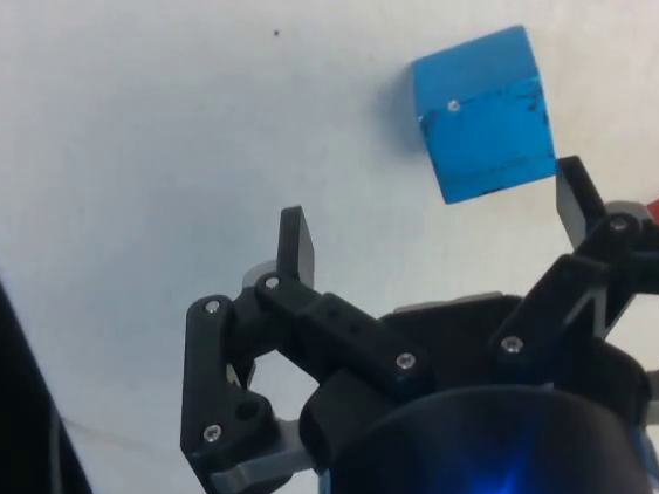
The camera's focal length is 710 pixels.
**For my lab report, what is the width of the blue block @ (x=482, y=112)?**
Approximately 1.9 inches.

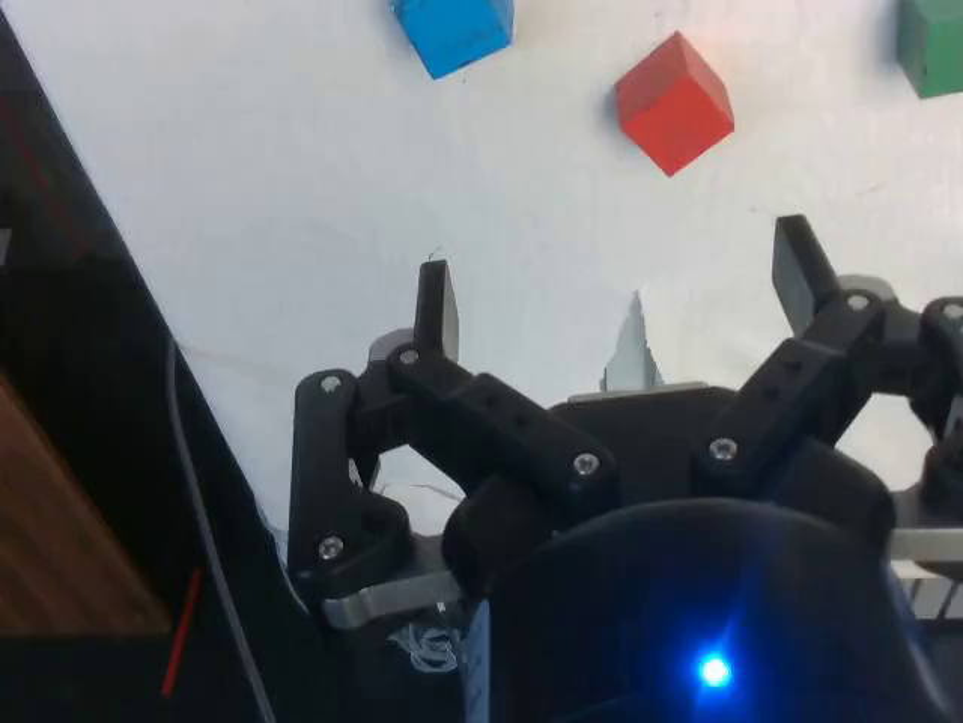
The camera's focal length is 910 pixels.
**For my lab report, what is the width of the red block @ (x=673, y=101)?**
Approximately 2.5 inches.

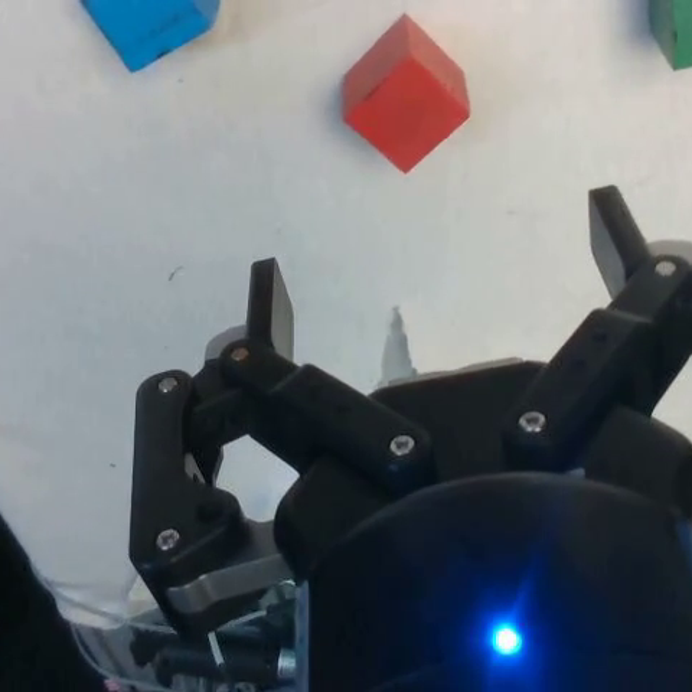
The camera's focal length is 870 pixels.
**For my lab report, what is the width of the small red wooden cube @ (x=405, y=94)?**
Approximately 2.6 inches.

